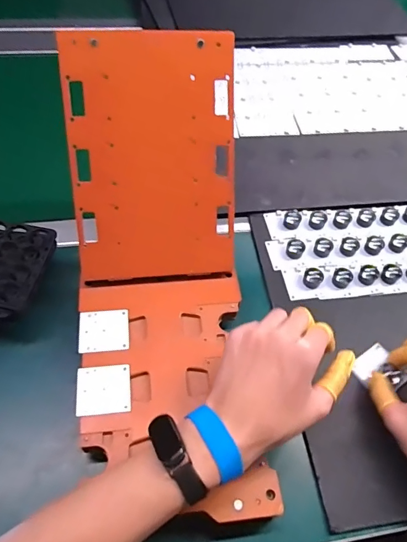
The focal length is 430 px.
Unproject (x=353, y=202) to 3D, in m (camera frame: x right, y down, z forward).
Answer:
(0.205, -0.094, 0.589)

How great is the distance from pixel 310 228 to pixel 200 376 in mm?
258

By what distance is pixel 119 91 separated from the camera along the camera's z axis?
398 millimetres

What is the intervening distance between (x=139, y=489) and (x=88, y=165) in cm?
28.4

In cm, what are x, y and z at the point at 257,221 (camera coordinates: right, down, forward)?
(7.0, -6.6, 56.8)

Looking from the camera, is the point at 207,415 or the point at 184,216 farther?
the point at 184,216

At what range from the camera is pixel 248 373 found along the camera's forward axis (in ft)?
1.087

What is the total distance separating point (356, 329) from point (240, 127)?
13.41 inches

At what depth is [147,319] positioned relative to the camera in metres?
0.441

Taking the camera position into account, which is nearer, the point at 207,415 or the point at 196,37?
the point at 207,415

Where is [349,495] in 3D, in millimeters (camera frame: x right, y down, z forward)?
(132, 203, 391)

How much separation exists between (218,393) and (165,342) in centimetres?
10.6

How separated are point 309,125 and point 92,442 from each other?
54.1cm

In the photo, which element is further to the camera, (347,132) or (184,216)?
(347,132)

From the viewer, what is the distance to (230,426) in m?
0.322

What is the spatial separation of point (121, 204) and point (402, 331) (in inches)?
13.26

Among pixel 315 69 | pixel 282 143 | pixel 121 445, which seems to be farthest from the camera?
pixel 315 69

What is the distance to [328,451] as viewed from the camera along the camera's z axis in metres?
0.416

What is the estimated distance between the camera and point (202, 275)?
46.5 centimetres

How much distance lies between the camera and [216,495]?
35.2cm

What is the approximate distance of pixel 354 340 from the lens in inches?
18.72

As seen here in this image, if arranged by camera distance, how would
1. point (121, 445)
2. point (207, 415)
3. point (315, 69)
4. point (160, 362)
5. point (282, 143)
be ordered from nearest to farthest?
point (207, 415), point (121, 445), point (160, 362), point (282, 143), point (315, 69)

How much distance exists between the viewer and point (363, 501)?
1.270ft
